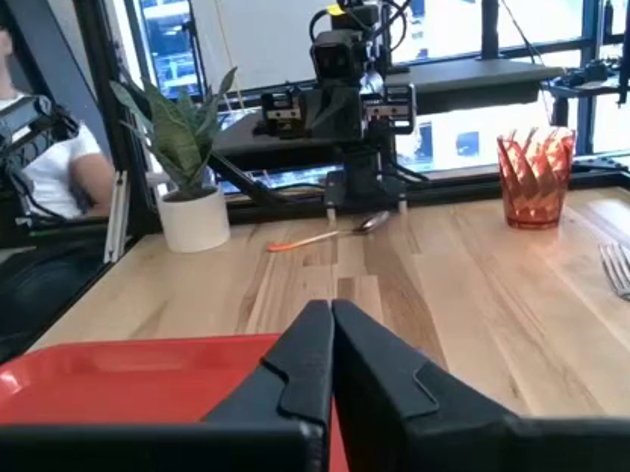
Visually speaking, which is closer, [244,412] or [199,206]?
[244,412]

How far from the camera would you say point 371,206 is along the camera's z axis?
753mm

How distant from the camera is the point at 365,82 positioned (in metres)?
0.587

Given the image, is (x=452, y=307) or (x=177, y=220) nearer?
(x=452, y=307)

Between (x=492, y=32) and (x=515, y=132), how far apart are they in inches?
37.08

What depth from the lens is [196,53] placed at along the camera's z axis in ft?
10.322

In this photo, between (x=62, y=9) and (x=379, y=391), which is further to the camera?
(x=62, y=9)

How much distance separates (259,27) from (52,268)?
102.45 inches

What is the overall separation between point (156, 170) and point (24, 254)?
0.261 m

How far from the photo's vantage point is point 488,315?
459mm

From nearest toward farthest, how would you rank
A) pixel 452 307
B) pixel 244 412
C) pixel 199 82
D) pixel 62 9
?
pixel 244 412, pixel 452 307, pixel 62 9, pixel 199 82

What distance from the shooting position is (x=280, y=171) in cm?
105.6

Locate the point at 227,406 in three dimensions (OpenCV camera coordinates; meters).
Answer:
(-0.011, 0.022, 0.062)

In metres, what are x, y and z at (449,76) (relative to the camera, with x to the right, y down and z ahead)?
(0.291, -0.350, 1.098)

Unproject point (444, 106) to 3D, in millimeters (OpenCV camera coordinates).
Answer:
(270, -273, 1056)

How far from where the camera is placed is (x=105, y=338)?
0.495 m

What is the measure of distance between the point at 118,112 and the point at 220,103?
0.158m

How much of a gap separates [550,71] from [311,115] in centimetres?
73.0

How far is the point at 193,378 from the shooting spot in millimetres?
412

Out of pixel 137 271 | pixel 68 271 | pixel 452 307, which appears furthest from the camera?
pixel 68 271

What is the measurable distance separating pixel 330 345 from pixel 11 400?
43.2cm

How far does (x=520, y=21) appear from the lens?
3295mm

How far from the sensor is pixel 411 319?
46.5 centimetres
